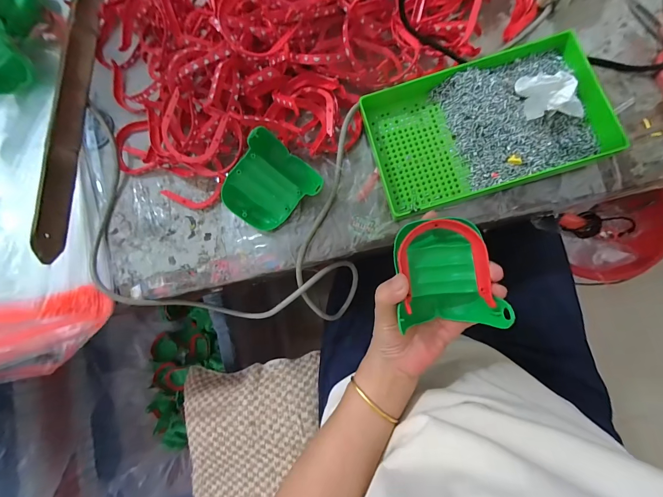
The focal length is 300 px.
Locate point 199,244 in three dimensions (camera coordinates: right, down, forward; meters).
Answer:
(-0.165, -0.005, 0.376)

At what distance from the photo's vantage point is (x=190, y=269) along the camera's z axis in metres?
0.374

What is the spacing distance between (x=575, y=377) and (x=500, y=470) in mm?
244

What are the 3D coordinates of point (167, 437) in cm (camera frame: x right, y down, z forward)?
(-48.9, 56.5, 89.4)

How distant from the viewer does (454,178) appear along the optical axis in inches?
13.62

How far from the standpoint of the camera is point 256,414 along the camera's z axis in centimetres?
48.2

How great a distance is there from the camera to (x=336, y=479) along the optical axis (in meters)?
0.281

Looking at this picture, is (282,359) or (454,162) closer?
(454,162)

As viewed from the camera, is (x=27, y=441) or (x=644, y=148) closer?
(x=644, y=148)

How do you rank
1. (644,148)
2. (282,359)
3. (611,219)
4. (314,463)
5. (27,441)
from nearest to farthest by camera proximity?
(314,463), (644,148), (282,359), (27,441), (611,219)

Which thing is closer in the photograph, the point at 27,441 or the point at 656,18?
the point at 656,18

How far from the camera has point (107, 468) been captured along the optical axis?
0.863 m

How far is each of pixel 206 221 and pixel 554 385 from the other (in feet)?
1.539

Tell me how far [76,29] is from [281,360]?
0.556 m

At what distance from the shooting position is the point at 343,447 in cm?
28.8

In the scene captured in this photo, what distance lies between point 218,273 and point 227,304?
30.7 centimetres

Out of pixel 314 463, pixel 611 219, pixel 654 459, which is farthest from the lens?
pixel 654 459

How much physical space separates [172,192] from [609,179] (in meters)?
0.521

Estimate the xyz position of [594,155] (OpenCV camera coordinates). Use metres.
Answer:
(0.284, -0.100, 0.325)

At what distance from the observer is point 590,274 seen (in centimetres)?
69.6

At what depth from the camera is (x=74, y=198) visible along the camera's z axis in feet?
1.234

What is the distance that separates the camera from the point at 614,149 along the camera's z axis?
31.3 cm

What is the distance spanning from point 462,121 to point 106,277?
0.468 meters
